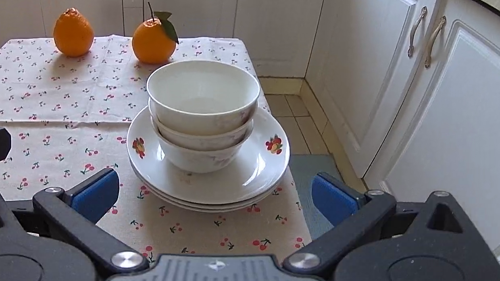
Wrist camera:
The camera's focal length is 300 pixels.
From the lens, the white bowl at x=198, y=97 is about 32.9 cm away.
The image puts the top plate at a depth of 35.3 cm.
A grasp on the white bowl at x=198, y=97 requires a jaw opening of about 10.6 cm.
The distance from the camera to the cherry-print cloth is 41.2 cm.
